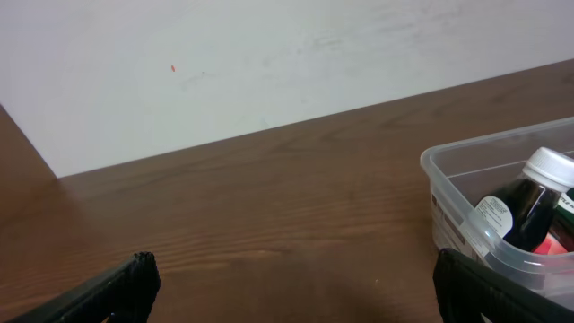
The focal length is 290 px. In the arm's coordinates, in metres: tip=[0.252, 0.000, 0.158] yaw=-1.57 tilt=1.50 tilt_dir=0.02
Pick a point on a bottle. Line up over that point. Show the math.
Bottle: pixel (515, 209)
Going straight down, the gripper lands: below the image
Offset right in the image ≈ 0.150 m
Offset up in the image ≈ 0.098 m
Image right, in the arm's axes = (cos(yaw), sin(yaw)) = (cos(-1.57), sin(-1.57)) = (0.001, -1.000)
Image up, in the arm's axes = (-sin(yaw), cos(yaw)) = (1.000, 0.001)
Move = offset right × image right + offset up × image up = 0.150 × (0.001, -1.000) + 0.098 × (1.000, 0.001) = (0.098, -0.150) m
Goal = tip + move = (0.252, 0.000) + (0.098, -0.150) = (0.350, -0.150) m
Distance to move = √(0.098² + (-0.150)²) = 0.179 m
Lined up to begin with (within 0.02 m)? 0.179 ≥ 0.02, so no
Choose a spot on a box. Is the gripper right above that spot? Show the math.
Box: pixel (469, 166)
Going straight down, the gripper lands: below the image
Offset right in the image ≈ 0.151 m
Offset up in the image ≈ 0.162 m
Image right, in the arm's axes = (cos(yaw), sin(yaw)) = (cos(-1.57), sin(-1.57)) = (0.001, -1.000)
Image up, in the arm's axes = (-sin(yaw), cos(yaw)) = (1.000, 0.001)
Move = offset right × image right + offset up × image up = 0.151 × (0.001, -1.000) + 0.162 × (1.000, 0.001) = (0.162, -0.151) m
Goal = tip + move = (0.252, 0.000) + (0.162, -0.151) = (0.414, -0.151) m
Distance to move = √(0.162² + (-0.151)²) = 0.221 m
Lined up (within 0.02 m)? 0.221 ≥ 0.02, so no
